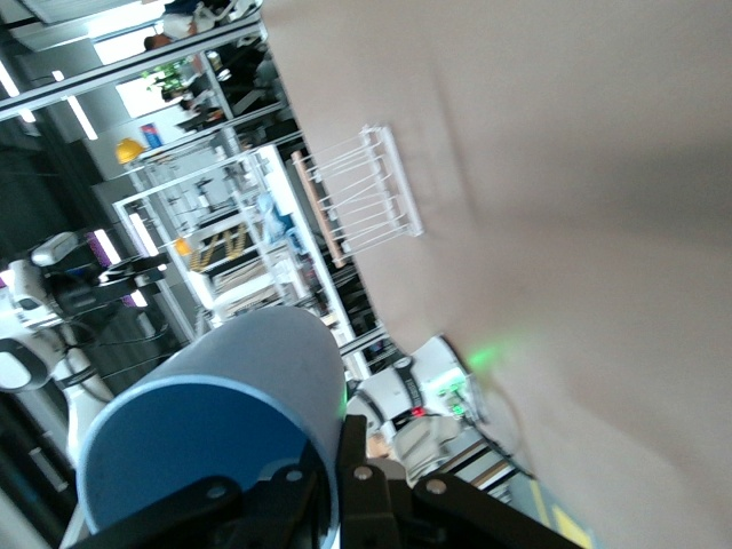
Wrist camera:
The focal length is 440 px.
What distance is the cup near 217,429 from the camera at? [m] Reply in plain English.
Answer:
In this image, the depth of the cup near 217,429 is roughly 0.189 m.
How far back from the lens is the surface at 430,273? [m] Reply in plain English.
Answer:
The surface at 430,273 sits 1.008 m from the camera.
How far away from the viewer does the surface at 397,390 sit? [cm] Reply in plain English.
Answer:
The range from the camera to the surface at 397,390 is 103.1 cm.
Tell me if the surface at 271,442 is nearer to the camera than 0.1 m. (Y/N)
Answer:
N
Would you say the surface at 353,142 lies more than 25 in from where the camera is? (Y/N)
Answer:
Y
